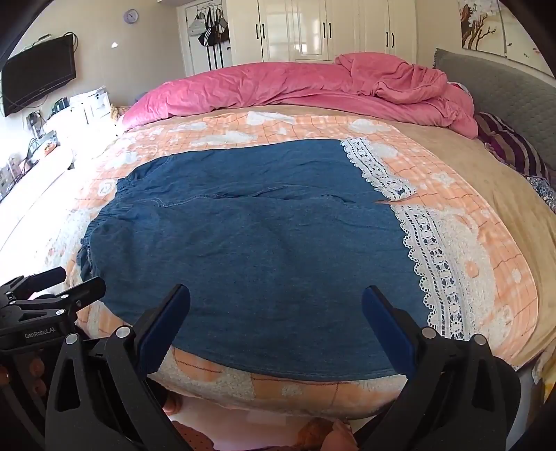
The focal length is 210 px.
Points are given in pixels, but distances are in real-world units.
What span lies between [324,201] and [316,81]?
0.723 metres

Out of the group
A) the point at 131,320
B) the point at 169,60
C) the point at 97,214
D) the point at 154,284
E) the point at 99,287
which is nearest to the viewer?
the point at 99,287

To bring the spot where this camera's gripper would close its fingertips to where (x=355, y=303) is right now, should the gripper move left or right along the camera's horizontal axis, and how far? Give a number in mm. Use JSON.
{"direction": "right", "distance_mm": 67}

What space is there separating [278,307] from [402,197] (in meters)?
0.246

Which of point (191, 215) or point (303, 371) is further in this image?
point (191, 215)

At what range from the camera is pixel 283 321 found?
163mm

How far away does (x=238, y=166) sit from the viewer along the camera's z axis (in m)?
0.357

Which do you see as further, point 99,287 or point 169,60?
point 169,60

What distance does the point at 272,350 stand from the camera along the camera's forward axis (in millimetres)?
150

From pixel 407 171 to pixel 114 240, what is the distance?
48.9 centimetres

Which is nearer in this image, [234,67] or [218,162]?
[218,162]

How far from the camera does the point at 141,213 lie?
266 mm

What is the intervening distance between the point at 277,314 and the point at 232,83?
911mm

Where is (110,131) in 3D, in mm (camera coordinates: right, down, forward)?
(-1327, -783, 1190)

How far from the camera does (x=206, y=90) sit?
2.420 ft

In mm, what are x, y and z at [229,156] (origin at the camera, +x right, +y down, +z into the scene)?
(-89, -137, 383)

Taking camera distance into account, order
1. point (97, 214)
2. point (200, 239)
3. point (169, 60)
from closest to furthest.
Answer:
point (200, 239) → point (97, 214) → point (169, 60)

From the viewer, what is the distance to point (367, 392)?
0.129 m

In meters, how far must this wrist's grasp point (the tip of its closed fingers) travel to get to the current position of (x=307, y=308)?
0.055

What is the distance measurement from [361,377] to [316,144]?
0.400 metres

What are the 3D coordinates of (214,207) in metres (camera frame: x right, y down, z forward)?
(-0.076, -0.026, 0.256)

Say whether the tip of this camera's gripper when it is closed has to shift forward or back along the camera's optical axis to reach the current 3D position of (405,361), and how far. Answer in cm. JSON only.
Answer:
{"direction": "back", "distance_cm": 7.3}

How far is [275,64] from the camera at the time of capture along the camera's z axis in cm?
74.1

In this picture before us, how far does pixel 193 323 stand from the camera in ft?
0.544

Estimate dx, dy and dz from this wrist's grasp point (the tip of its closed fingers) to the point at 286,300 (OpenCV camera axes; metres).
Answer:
(0.008, 0.025, 0.045)

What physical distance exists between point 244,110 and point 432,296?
82.6 centimetres

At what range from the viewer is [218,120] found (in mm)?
613
